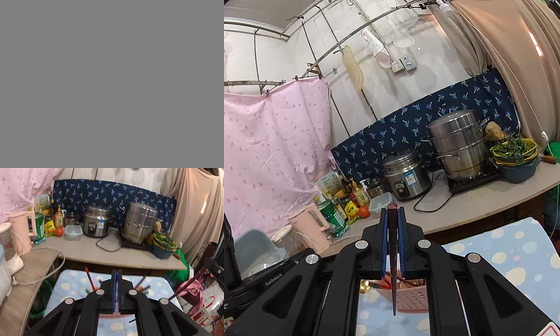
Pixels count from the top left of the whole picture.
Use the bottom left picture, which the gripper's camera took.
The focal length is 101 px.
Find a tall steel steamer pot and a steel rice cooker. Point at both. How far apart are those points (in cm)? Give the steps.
Tall steel steamer pot: pixel (140, 223), depth ≈ 74.3 cm
Steel rice cooker: pixel (97, 223), depth ≈ 78.9 cm
Difference in the image plane ≈ 34.0 cm
Depth difference = 78.9 - 74.3 = 4.6 cm
Total distance = sqrt(difference in the image plane^2 + depth difference^2) = sqrt(34.0^2 + 4.6^2) = 34.3 cm
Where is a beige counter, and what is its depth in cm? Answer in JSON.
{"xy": [132, 254], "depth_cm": 77.3}
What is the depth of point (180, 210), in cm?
93.1
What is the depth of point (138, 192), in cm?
94.9
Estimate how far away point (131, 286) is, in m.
0.09
